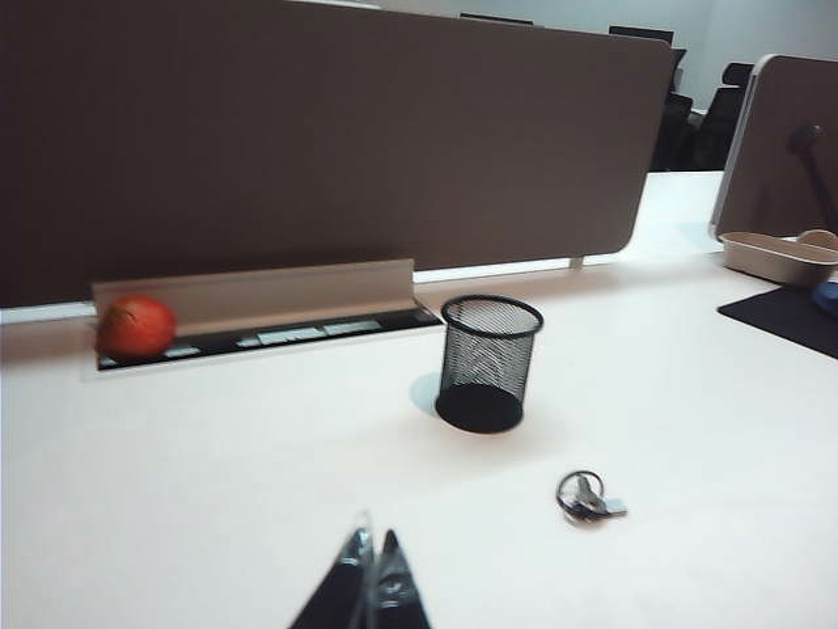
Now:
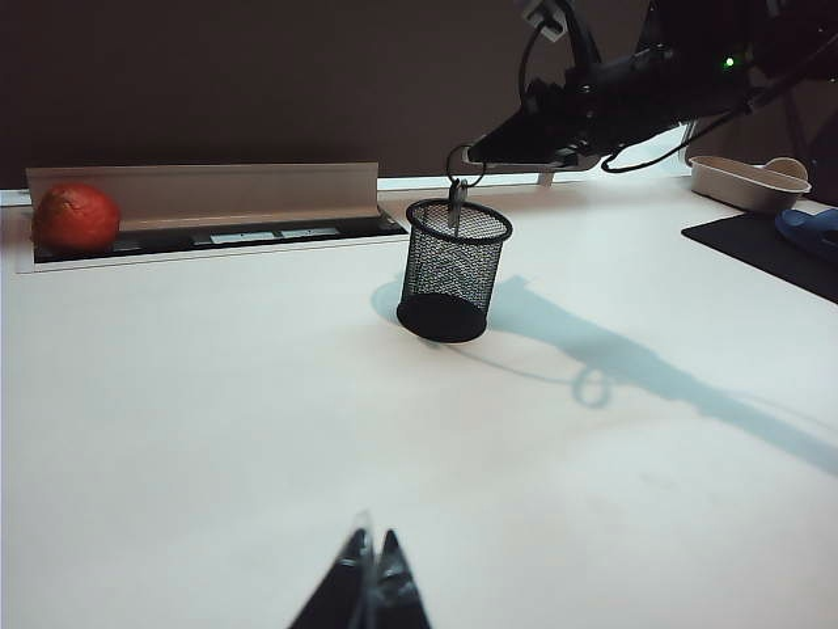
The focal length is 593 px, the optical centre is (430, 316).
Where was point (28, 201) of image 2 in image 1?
[92, 311]
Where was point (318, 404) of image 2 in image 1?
[362, 503]
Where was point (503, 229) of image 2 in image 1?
[535, 322]
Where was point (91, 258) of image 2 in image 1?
[148, 363]
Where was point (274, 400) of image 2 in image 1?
[319, 500]
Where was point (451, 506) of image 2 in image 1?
[497, 609]
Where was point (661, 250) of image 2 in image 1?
[695, 330]
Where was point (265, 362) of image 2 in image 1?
[310, 461]
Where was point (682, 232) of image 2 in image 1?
[717, 310]
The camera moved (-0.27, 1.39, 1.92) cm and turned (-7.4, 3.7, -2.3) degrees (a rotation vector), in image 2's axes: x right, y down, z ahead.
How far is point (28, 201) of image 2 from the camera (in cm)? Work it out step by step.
Match in image 1: (92, 311)
Lens distortion: small
Corrected for the turn = (92, 311) rotated by (7.4, -3.7, 2.3) degrees = (37, 217)
Shift in y = 217 - 201 = 16 px
Pixels from centre = 217 - 316 = -99 px
Depth = (focal length * move down - pixels from centre * move ahead) / shift = (593 * 1.39 - (-99) * 1.92) / 16 = (824.27 - (-190.08)) / 16 = 1014.35 / 16 = 63.4 cm
